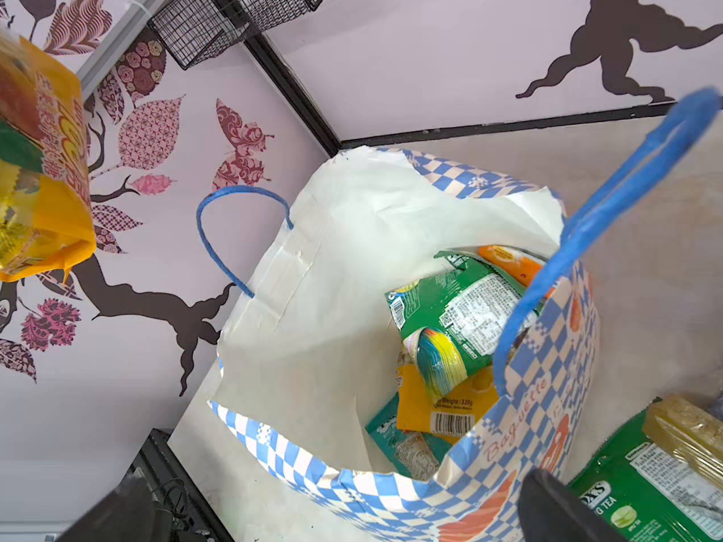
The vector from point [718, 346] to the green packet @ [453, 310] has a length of 23.0 centimetres.
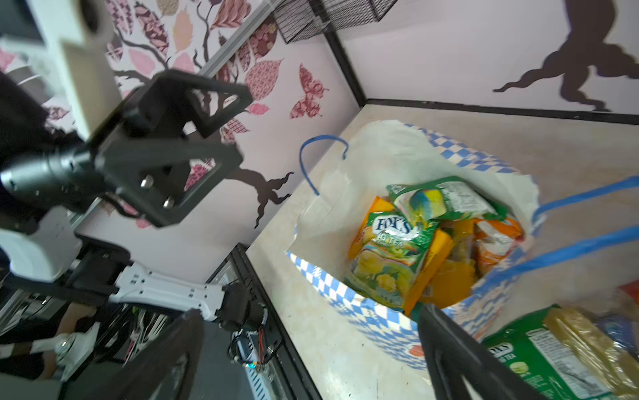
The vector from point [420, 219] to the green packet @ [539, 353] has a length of 20.8 centimetres.
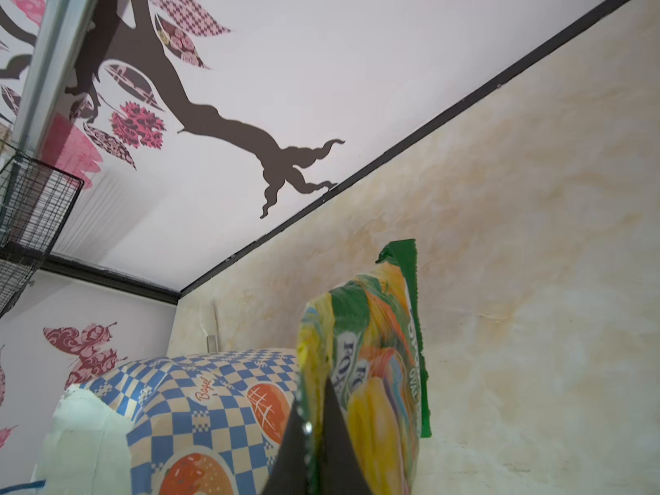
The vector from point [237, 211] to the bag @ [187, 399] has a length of 47.7 centimetres.
